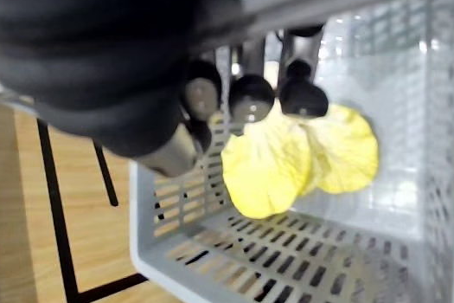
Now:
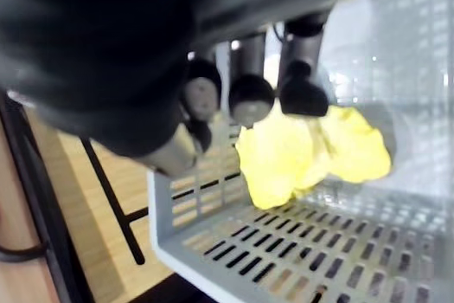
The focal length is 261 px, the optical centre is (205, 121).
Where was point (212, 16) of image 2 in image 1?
on the gripper
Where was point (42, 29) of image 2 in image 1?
on the gripper
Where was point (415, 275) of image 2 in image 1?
out of view
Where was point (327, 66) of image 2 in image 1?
[389, 159]
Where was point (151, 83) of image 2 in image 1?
on the gripper
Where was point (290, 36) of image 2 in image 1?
on the gripper
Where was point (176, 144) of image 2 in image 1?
on the gripper
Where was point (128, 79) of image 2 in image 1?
on the gripper
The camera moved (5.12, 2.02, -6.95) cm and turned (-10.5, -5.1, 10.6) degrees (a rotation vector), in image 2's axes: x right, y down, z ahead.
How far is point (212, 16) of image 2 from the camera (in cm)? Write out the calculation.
In image 1: it moves with the camera, so can't triangulate
Depth by eye ≈ 6.0 cm
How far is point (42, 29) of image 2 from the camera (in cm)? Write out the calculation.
In image 1: it moves with the camera, so can't triangulate
Depth by eye ≈ 4.5 cm
